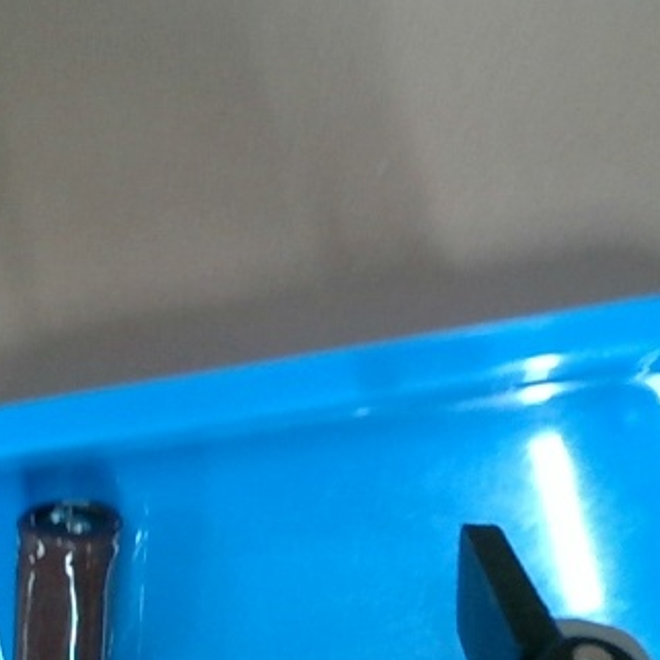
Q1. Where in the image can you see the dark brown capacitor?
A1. (66, 621)

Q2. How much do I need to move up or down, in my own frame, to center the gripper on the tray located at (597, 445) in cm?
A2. up 0.7

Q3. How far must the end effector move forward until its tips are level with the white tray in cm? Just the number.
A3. no white tray in view

